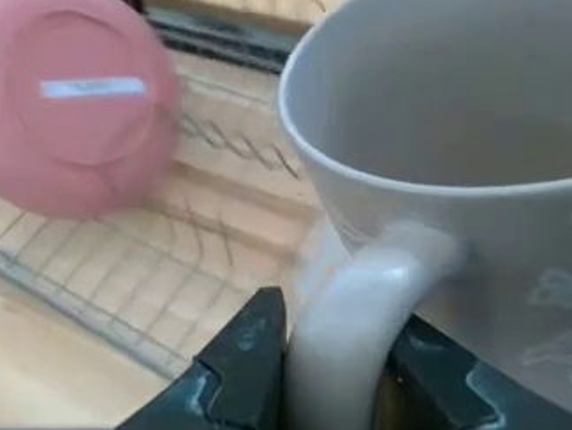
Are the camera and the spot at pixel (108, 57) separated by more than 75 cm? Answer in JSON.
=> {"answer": false}
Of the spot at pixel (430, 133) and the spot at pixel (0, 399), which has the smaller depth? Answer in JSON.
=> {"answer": "spot at pixel (430, 133)"}
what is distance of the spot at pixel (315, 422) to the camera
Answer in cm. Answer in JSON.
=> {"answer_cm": 8.2}
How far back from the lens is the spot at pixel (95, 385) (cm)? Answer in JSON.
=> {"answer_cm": 39.5}
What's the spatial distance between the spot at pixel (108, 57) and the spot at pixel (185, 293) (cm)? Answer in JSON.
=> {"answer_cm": 18.8}
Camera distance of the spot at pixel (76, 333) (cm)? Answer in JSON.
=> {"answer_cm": 42.2}
